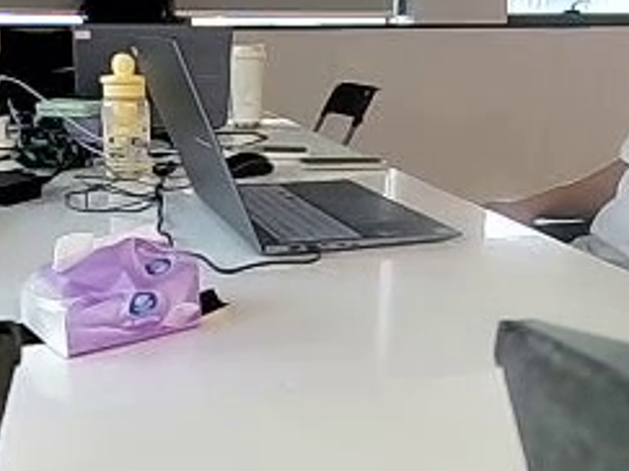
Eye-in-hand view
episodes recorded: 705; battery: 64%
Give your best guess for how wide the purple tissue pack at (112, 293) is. around 83 millimeters
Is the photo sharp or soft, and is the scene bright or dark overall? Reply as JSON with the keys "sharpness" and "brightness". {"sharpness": "soft", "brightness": "bright"}
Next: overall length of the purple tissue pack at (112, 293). around 146 millimeters
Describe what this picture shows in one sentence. An open laptop sits on a glossy white table with a purple tissue pack, a yellow-topped bottle and tangled cables, while a person is partly visible at the right edge.
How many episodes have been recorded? 705 episodes have been recorded.
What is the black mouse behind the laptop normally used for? It is normally used to move a pointer and click on things on a computer screen.
